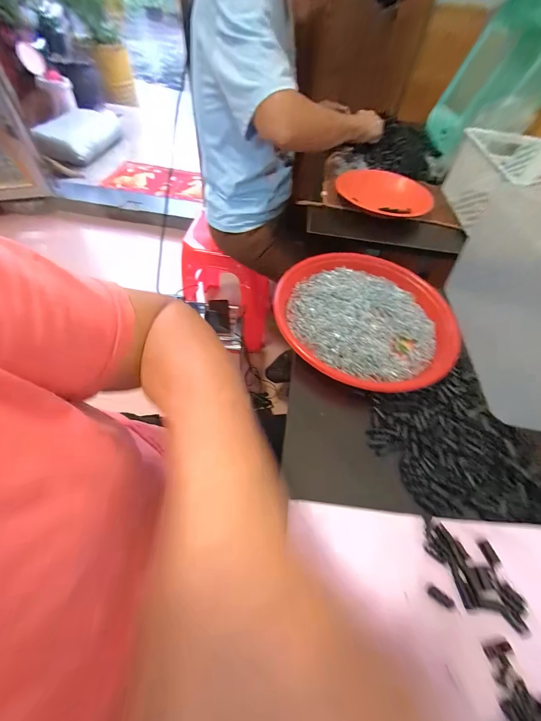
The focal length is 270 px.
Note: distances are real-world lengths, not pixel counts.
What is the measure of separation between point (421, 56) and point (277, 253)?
2.819 feet

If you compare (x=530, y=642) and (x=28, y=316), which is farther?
(x=530, y=642)

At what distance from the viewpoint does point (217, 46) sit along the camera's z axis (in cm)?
55.8

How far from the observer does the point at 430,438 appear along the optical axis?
11.34 inches

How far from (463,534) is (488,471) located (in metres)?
0.070

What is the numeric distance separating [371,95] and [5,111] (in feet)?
7.118

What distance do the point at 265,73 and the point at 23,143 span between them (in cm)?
223.3

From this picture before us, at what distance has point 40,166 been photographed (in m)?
1.695

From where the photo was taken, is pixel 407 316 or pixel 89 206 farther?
pixel 89 206

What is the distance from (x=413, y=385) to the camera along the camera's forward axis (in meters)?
0.305

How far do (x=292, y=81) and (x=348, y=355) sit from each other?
1.833 ft

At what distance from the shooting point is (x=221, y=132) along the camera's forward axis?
2.216ft

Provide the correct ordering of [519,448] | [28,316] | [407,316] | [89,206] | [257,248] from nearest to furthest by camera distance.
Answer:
1. [28,316]
2. [519,448]
3. [407,316]
4. [257,248]
5. [89,206]

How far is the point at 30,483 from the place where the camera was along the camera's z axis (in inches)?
5.83

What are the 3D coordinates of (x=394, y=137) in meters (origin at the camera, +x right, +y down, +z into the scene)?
(0.327, -0.591, 0.720)

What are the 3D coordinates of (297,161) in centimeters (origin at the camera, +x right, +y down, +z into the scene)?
(8.0, -59.0, 80.5)

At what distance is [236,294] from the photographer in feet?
5.302

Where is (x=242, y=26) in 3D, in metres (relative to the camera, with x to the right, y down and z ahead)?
(-0.048, -0.581, 0.472)

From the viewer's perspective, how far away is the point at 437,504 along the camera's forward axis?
0.256 m

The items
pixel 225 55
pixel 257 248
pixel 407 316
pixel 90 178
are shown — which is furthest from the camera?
pixel 90 178

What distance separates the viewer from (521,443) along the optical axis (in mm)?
290

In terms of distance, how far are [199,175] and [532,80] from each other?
2150mm
